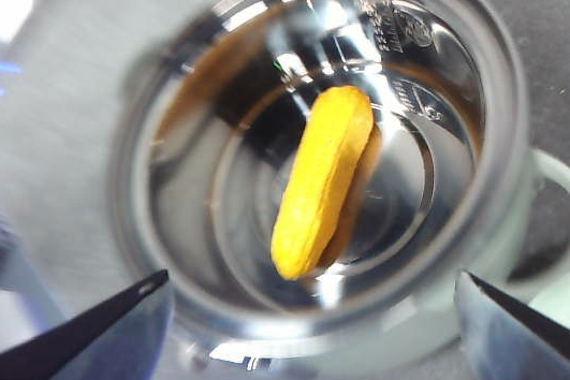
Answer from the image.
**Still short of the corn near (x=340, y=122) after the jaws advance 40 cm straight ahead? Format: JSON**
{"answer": false}

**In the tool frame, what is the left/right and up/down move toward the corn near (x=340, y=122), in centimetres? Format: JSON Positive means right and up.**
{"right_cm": 1.7, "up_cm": 0.2}

